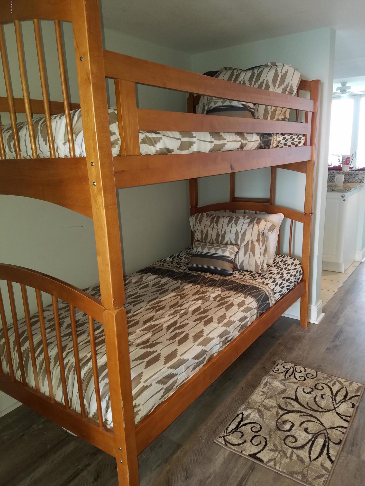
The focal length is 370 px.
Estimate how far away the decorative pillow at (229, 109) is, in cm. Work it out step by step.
Opposite edges: (207, 105), (254, 110)
True size ≈ 30.9 cm
Size in pixels = sqrt((254 - 207)^2 + (110 - 105)^2) = 47 px
Depth = focal length * true size / size in pixels = 370 * 30.9 / 47 = 243.3 cm
